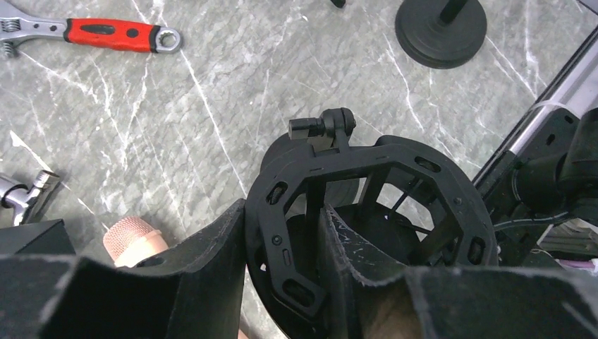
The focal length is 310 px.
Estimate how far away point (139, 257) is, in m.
0.283
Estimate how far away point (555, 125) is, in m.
0.353
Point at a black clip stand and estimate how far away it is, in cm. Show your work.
Position in the image: (438, 25)
Endpoints: (396, 34), (485, 34)
Apparent span = 485 − 396 = 89 px
True span ≈ 10.7 cm
Distance from the camera = focal length × true span / apparent span = 310 × 10.7 / 89 = 37.3 cm
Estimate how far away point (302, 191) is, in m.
0.126
